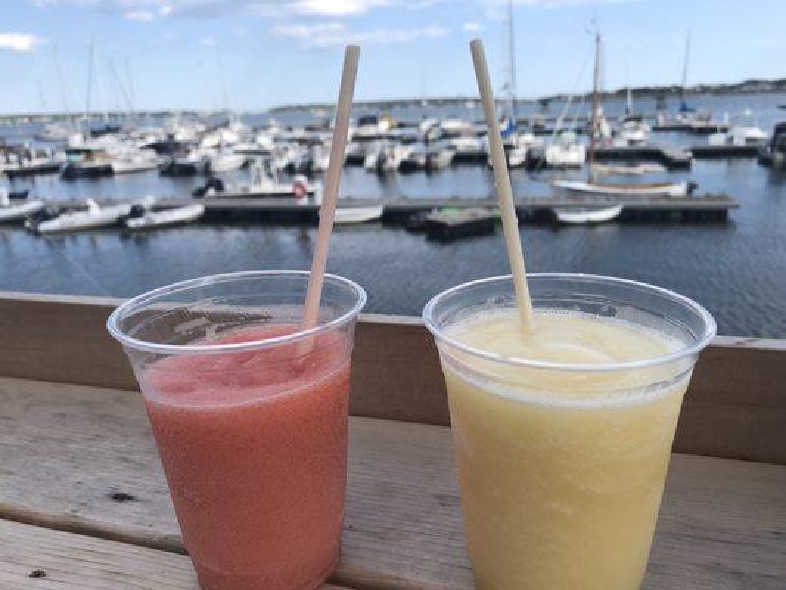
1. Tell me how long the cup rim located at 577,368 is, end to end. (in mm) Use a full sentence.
Lengthwise, the cup rim located at 577,368 comes in at around 99 millimetres.
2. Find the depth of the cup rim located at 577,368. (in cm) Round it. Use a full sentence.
From where the picture was taken, the cup rim located at 577,368 is about 29 centimetres away.
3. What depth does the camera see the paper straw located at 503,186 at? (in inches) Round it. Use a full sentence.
From the viewpoint of this photo, the paper straw located at 503,186 is 12 inches away.
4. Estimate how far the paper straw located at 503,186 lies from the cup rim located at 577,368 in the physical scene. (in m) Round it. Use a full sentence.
The vector from the cup rim located at 577,368 to the paper straw located at 503,186 has a length of 0.07 metres.
